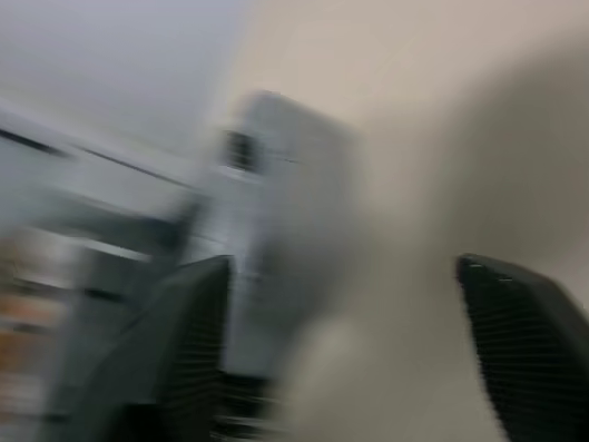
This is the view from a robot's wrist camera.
How far is the spot at pixel <501, 374> from me, looking through this camera (millimetres)?
82
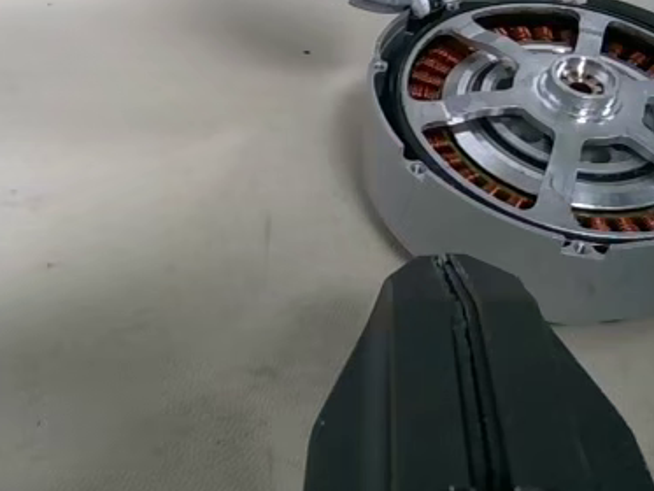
How far is the spot at pixel <433, 381> from me, looking through this camera (millimetres)?
67
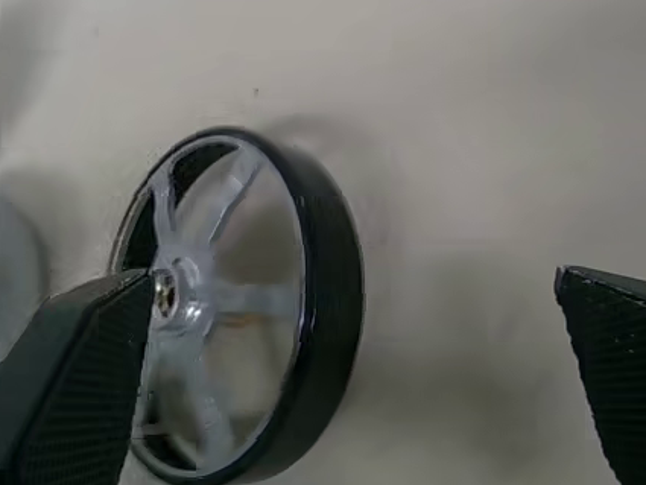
How far is the spot at pixel <392, 146> from me, looking through this camera (millimetres)?
158
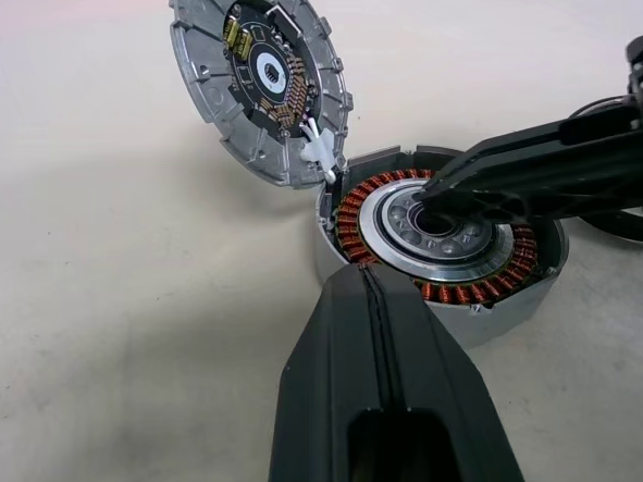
How far is the spot at pixel <287, 46> from me, looking through this camera (millimetres)?
176
